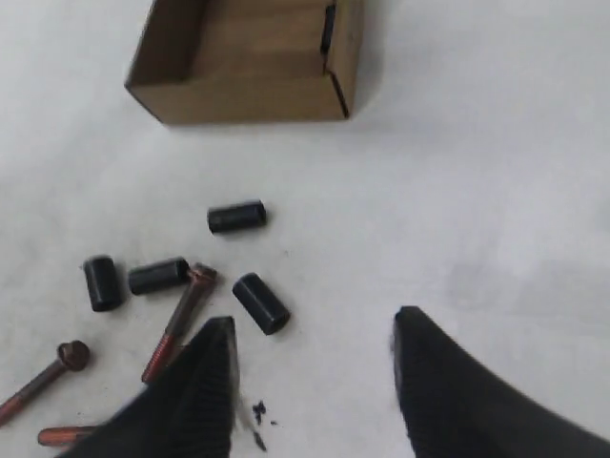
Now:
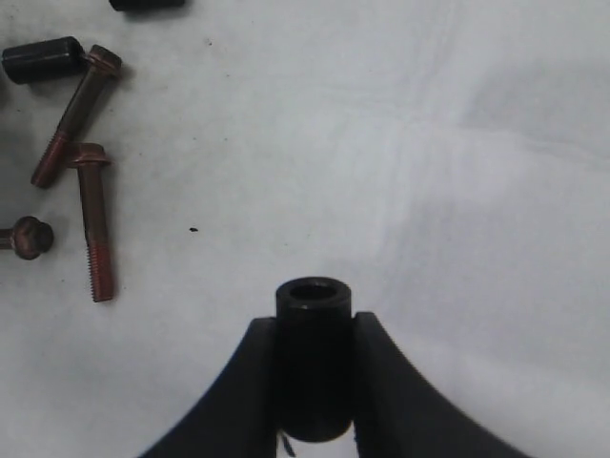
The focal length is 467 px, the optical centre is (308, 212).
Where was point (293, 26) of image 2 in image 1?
[351, 233]
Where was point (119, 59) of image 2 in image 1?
[215, 272]
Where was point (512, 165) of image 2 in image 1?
[570, 349]
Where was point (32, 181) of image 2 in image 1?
[142, 378]
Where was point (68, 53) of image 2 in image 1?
[177, 271]
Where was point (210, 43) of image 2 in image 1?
[285, 252]
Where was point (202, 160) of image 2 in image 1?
[280, 353]
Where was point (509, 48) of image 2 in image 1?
[546, 239]
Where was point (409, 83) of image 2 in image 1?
[457, 275]
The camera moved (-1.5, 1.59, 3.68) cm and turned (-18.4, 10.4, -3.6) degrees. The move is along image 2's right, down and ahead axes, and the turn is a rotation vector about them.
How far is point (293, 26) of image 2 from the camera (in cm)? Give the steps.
Match in image 1: (351, 233)
Lens distortion: small
Corrected for the turn = (351, 233) rotated by (18.4, -10.4, 3.6) degrees = (269, 79)
Disparity in y = 79 − 26 = 53 px
Pixels from centre = 79 − 212 = -133 px
Depth = (focal length × move down − pixels from centre × move ahead) / disparity = (467 × 1.59 − (-133) × 3.68) / 53 = (742.53 − (-489.44)) / 53 = 1231.97 / 53 = 23.2 cm
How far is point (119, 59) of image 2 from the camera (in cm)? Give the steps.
Match in image 1: (215, 272)
Lens distortion: small
Corrected for the turn = (215, 272) rotated by (18.4, -10.4, 3.6) degrees = (121, 110)
Disparity in y = 110 − 59 = 51 px
Pixels from centre = 110 − 212 = -102 px
Depth = (focal length × move down − pixels from centre × move ahead) / disparity = (467 × 1.59 − (-102) × 3.68) / 51 = (742.53 − (-375.36)) / 51 = 1117.89 / 51 = 21.9 cm
